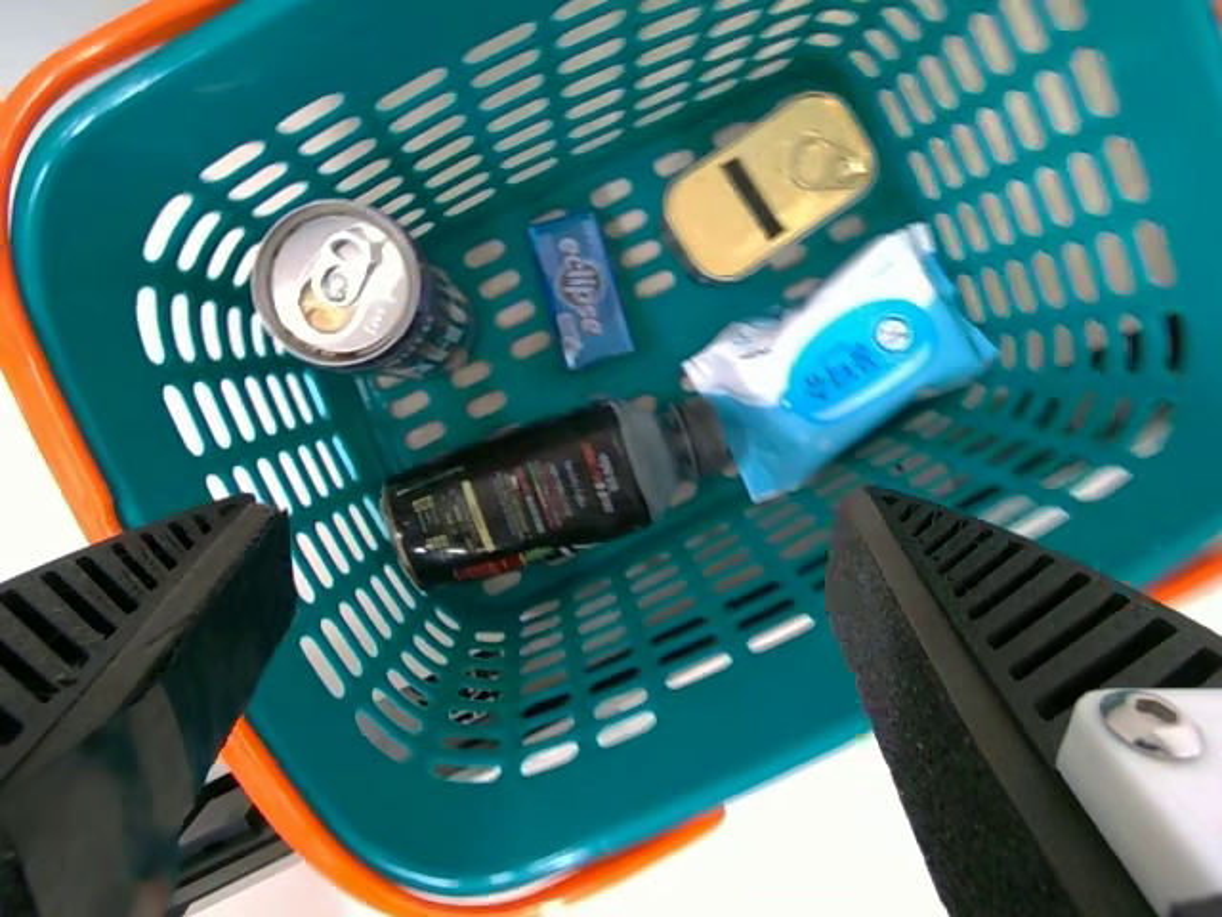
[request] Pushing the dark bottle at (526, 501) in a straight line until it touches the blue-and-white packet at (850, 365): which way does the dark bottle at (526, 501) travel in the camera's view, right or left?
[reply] right
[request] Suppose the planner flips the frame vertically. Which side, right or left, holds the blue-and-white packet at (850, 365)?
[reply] right
